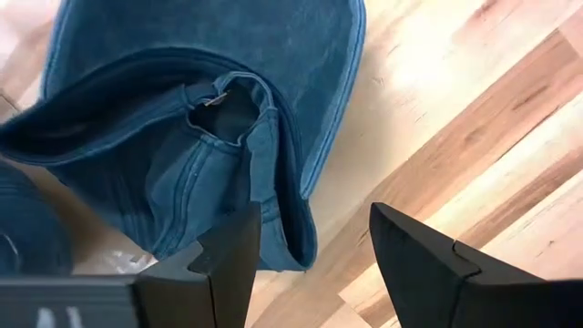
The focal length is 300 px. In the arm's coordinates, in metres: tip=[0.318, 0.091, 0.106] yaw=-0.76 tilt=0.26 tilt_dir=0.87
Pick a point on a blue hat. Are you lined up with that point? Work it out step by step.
Blue hat: pixel (209, 137)
Where the gripper would land: (314, 195)
Gap right in the picture ≈ -0.064 m
Gap up in the picture ≈ 0.031 m
Picture right, in the arm's axes = (cos(yaw), sin(yaw)) = (cos(-0.76), sin(-0.76)) = (0.725, -0.689)
Picture up, in the arm's axes = (-sin(yaw), cos(yaw)) = (0.689, 0.725)
Move = gap right · picture right + gap up · picture up = -0.064 · (0.725, -0.689) + 0.031 · (0.689, 0.725) = (-0.025, 0.067) m
New position = tip + move = (0.318, 0.091) + (-0.025, 0.067) = (0.293, 0.158) m
Length of the move = √((-0.025)² + 0.067²) = 0.072 m
Lined up (within 0.02 m)? 0.072 ≥ 0.02, so no
